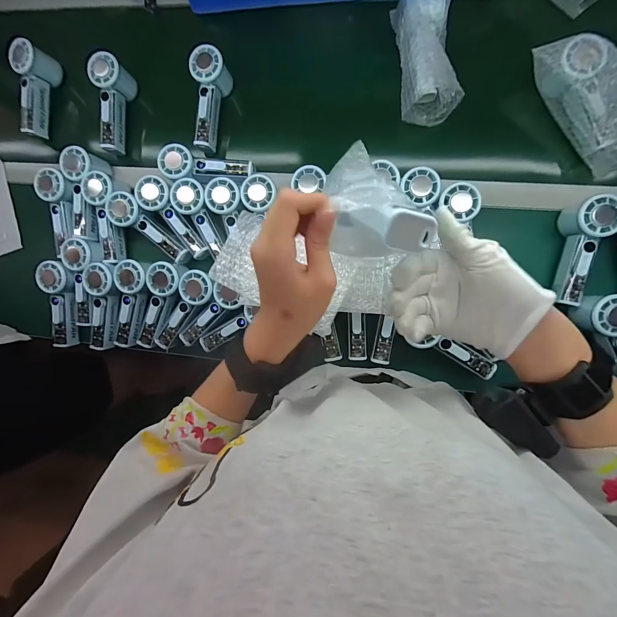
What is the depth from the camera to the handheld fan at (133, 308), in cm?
55.5
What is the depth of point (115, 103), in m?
0.547
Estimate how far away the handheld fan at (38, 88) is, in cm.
58.5
